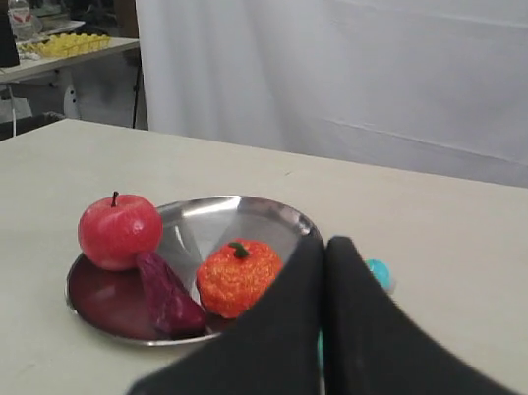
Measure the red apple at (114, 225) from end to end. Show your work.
True size: about 7.2 cm
Endpoints: (94, 203), (139, 252)
Apparent size = sqrt((139 - 94)^2 + (252 - 203)^2) = 67 px
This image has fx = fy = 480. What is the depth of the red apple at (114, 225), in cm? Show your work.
Distance from the camera = focal length * true size / apparent size = 480 * 7.2 / 67 = 51.6 cm
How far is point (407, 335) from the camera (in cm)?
7.4
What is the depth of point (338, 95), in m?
1.173
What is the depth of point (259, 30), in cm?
119.3
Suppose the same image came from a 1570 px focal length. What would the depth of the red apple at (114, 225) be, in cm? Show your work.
Distance from the camera = focal length * true size / apparent size = 1570 * 7.2 / 67 = 168.7 cm
